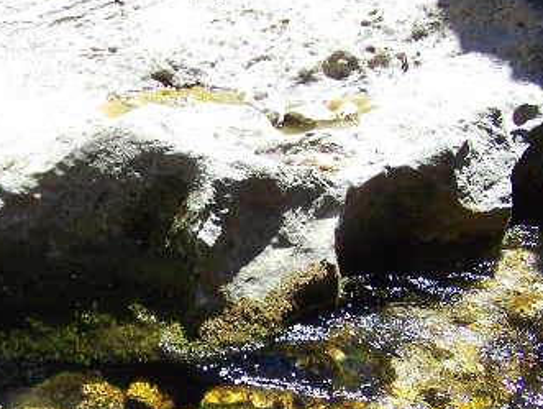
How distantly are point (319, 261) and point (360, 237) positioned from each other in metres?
0.55

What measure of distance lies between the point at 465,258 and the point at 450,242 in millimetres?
151

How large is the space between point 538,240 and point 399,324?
1.27 m

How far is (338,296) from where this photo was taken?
173 inches

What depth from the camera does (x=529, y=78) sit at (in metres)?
5.18

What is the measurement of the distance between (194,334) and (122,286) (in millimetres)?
445

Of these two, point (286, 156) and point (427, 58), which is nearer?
point (286, 156)

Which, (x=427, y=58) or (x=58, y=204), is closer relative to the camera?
(x=58, y=204)

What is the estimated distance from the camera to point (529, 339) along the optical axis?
4.45m

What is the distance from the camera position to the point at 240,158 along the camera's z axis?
13.2 feet

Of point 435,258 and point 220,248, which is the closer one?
point 220,248

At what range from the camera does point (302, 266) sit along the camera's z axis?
411 cm

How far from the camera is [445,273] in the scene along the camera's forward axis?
487cm

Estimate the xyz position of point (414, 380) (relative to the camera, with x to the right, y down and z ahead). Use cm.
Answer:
(69, 86, 409)

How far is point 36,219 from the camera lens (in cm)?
386

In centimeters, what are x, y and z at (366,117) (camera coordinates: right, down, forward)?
(51, -46, 478)

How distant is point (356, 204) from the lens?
4389 mm

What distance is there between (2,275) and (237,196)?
4.04 ft

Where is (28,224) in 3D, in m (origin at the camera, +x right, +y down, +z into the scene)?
(-1.16, 0.09, 3.85)

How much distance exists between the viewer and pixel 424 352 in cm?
426

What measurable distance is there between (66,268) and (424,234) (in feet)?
6.70
